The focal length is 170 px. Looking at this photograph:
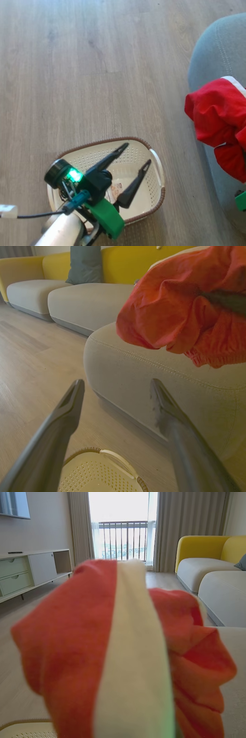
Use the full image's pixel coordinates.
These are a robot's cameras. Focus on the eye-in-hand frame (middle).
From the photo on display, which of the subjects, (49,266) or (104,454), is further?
(49,266)

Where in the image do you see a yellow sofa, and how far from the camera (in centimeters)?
(17, 270), 217.6 centimeters

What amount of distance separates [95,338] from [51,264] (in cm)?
219.2

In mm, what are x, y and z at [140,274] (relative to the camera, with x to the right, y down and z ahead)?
(144, -792, 1387)

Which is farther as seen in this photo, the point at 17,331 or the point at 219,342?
the point at 17,331

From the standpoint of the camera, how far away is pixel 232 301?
0.156 meters

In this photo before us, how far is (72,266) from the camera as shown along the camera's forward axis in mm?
1692

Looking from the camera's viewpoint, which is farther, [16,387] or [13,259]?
[13,259]

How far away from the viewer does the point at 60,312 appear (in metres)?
1.449

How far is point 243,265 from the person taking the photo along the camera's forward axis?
135 mm

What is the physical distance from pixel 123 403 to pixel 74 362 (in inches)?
24.77

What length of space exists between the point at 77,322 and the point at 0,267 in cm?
171.9

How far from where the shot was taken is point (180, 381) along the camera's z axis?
1.298 feet

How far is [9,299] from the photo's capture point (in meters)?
2.171

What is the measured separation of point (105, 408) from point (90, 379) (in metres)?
0.173

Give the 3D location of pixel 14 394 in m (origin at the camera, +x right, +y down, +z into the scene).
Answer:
(-0.555, 0.131, 0.853)

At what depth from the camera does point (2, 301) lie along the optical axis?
2.776 meters

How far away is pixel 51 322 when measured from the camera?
1773 millimetres
